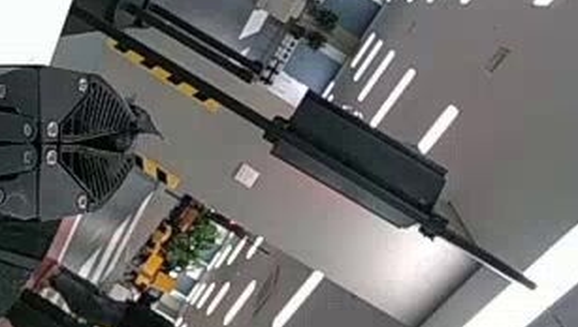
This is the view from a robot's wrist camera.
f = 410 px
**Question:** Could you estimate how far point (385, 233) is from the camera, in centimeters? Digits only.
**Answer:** 259.2

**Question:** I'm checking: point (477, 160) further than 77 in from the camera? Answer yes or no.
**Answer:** Yes.

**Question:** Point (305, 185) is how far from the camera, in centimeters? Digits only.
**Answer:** 252.3

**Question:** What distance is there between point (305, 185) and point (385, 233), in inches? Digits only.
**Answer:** 22.8

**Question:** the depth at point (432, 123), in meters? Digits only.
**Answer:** 4.569

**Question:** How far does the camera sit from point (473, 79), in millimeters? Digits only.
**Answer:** 4211

